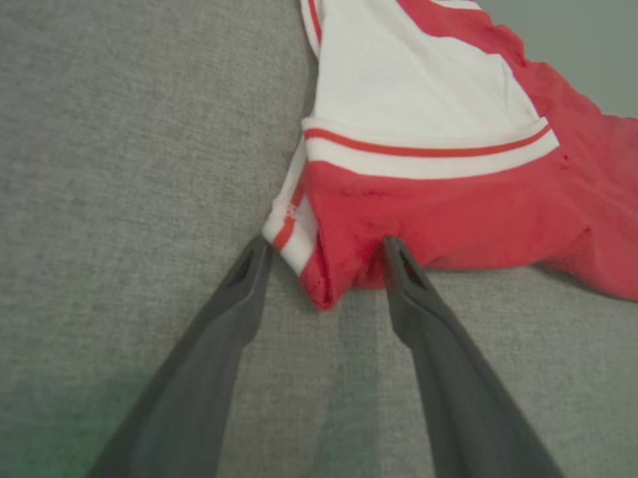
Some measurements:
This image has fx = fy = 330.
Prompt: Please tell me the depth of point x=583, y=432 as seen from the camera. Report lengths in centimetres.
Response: Roughly 13.9 centimetres

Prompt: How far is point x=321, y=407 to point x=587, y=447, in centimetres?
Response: Roughly 13.1 centimetres

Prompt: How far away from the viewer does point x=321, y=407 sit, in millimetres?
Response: Roughly 91 millimetres

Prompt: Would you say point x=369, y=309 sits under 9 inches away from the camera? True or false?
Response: True

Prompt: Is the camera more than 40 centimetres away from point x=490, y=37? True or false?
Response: False

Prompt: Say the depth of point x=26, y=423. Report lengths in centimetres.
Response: Roughly 6.3 centimetres

